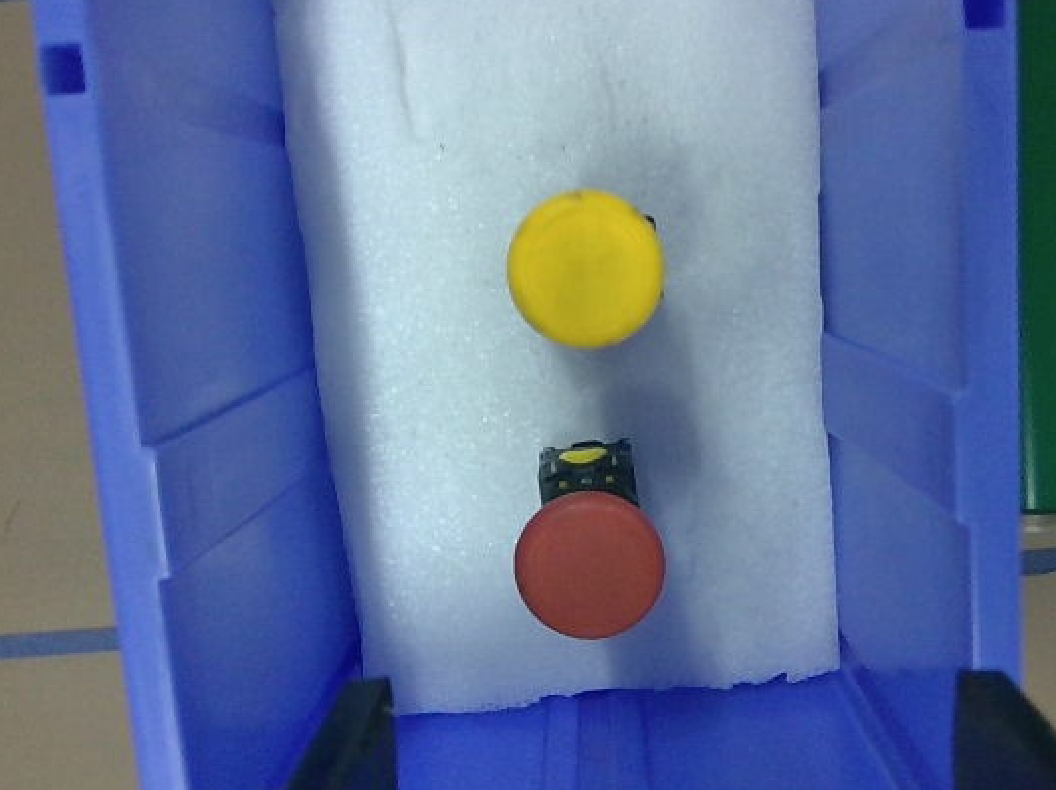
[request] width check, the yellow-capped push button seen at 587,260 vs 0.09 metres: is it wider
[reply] No.
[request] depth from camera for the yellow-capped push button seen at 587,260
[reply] 223 millimetres or so.
